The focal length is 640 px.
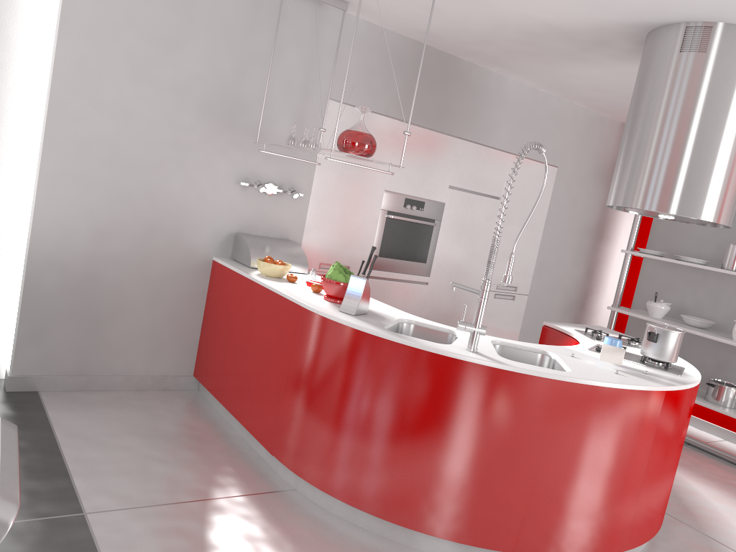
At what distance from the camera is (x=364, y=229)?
4.64m

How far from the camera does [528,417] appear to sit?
8.54 ft

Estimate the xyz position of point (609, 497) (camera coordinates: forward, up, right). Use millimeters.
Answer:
(2757, -959, 1043)

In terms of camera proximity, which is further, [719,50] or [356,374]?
[719,50]

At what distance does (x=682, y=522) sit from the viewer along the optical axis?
11.7 feet

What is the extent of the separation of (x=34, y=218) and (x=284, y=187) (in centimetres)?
149

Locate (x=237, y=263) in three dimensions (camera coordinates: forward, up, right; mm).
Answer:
(3968, 78, -812)

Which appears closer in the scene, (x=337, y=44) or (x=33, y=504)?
(x=33, y=504)

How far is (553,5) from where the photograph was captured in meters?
3.33

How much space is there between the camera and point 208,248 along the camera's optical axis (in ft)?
13.2

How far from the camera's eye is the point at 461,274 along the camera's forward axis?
5.27 meters

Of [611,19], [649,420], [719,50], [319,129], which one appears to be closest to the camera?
[649,420]

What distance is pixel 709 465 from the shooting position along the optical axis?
4.72m

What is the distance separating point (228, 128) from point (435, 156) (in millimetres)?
1663

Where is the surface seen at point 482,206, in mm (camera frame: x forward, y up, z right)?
(5244, 571, 943)

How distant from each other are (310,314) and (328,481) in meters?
0.76

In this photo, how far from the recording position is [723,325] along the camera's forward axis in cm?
534

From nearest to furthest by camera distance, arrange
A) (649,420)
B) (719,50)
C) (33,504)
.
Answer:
1. (33,504)
2. (649,420)
3. (719,50)

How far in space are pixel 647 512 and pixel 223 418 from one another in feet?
7.58

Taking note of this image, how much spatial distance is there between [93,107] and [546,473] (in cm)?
296

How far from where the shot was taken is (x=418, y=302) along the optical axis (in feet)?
16.7

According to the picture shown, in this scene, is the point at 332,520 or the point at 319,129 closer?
the point at 332,520

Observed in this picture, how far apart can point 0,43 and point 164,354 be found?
1955 mm
